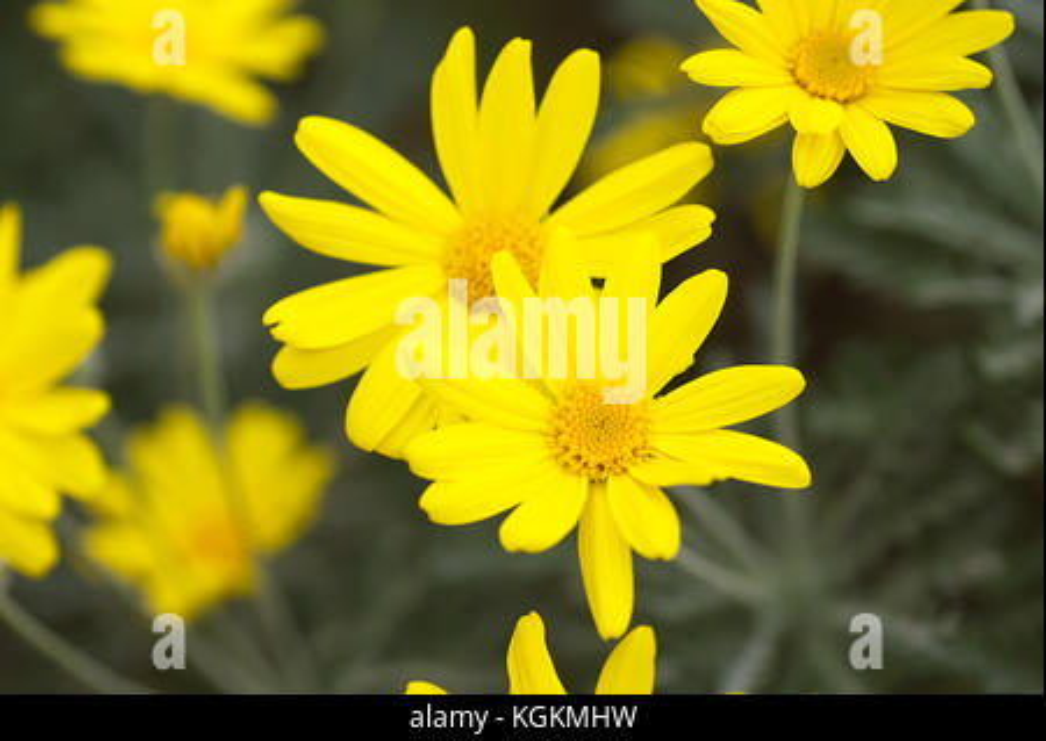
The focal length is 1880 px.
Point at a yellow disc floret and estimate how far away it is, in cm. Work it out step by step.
Position in the image: (596, 433)
Opposite edges: (552, 421), (645, 447)
Size in pixels = sqrt((645 - 552)^2 + (447 - 421)^2) = 97 px
Real size: about 1.0 cm
Depth = focal length * real size / size in pixels = 1880 * 1.0 / 97 = 19.4 cm
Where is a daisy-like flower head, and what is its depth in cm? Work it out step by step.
Position in the image: (461, 228)
Opposite edges: (275, 363), (703, 145)
Size in pixels = sqrt((703 - 275)^2 + (363 - 145)^2) = 480 px
Real size: about 5.3 cm
Depth = focal length * real size / size in pixels = 1880 * 5.3 / 480 = 20.8 cm
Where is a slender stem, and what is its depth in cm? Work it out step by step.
Position in the image: (786, 342)
Opposite edges: (791, 180), (796, 551)
Size in pixels = sqrt((796 - 791)^2 + (551 - 180)^2) = 371 px
Real size: about 4.3 cm
Depth = focal length * real size / size in pixels = 1880 * 4.3 / 371 = 21.8 cm
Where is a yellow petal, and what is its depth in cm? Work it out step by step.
Position in the image: (349, 231)
Opposite edges: (261, 205), (440, 256)
Size in pixels = sqrt((440 - 261)^2 + (256 - 205)^2) = 186 px
Real size: about 2.1 cm
Depth = focal length * real size / size in pixels = 1880 * 2.1 / 186 = 21.2 cm
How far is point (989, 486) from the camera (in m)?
0.259
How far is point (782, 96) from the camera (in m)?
0.195
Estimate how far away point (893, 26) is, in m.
0.200
